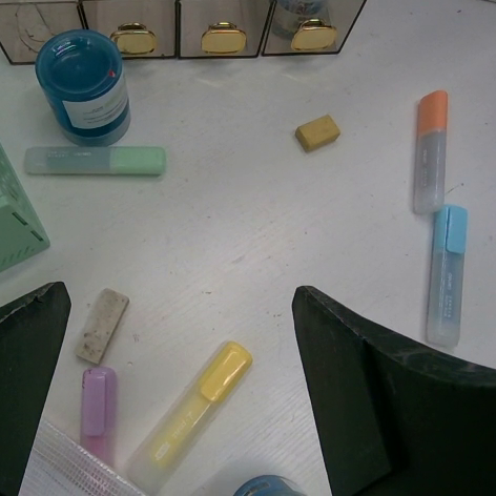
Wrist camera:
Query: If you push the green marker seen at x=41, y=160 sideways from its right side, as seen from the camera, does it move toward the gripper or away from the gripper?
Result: away from the gripper
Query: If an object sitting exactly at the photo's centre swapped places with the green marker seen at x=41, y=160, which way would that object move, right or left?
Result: left
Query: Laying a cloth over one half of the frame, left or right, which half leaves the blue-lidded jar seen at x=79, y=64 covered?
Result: left
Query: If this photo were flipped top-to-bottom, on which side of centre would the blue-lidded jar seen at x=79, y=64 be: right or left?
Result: left
